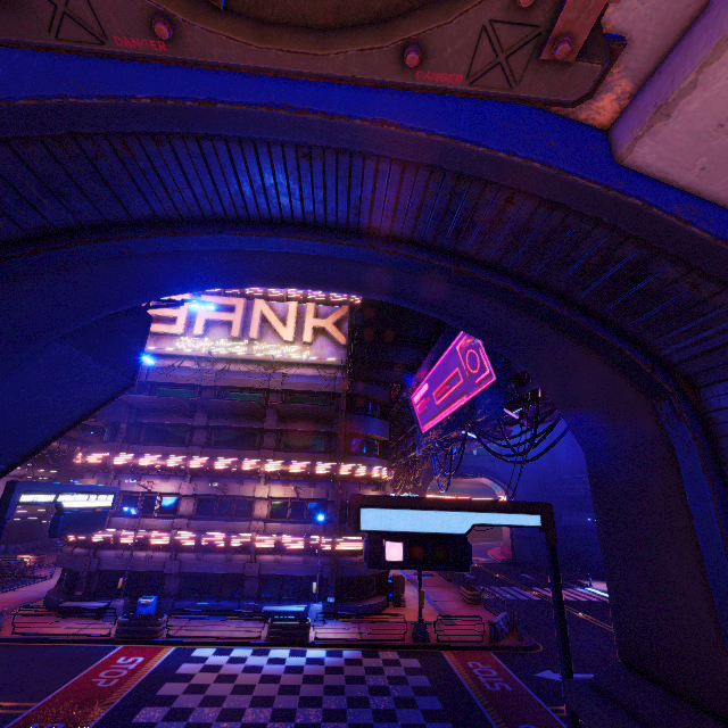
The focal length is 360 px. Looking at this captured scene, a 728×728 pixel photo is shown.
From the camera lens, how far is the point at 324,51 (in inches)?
124

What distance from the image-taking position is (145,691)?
1419cm

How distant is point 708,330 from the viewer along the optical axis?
4.90 m

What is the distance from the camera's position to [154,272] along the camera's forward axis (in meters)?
7.77

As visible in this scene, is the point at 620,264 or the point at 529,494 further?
the point at 529,494

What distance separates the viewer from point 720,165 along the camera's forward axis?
375 centimetres

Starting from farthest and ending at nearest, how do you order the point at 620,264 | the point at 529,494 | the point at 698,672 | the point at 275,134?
the point at 529,494, the point at 698,672, the point at 620,264, the point at 275,134

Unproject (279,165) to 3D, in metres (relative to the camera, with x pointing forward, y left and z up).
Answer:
(5.03, 1.17, 2.74)

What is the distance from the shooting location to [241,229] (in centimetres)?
597

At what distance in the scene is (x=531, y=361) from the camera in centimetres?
830

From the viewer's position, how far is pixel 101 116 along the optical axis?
402cm

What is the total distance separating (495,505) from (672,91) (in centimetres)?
864

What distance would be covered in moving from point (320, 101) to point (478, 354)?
12.0 m

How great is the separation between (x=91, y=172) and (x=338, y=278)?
4.71 m

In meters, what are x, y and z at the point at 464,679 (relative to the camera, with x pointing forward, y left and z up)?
(16.14, -4.46, -14.00)

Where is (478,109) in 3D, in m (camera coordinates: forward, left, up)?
(4.27, -1.34, 2.98)

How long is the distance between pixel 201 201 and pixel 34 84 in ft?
6.79

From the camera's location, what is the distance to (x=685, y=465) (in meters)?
5.49

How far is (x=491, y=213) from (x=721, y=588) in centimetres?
594

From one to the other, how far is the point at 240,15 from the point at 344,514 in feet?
85.9

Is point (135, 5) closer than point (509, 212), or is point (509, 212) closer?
point (135, 5)

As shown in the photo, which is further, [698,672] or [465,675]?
[465,675]

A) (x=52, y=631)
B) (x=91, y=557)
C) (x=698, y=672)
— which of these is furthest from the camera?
(x=91, y=557)
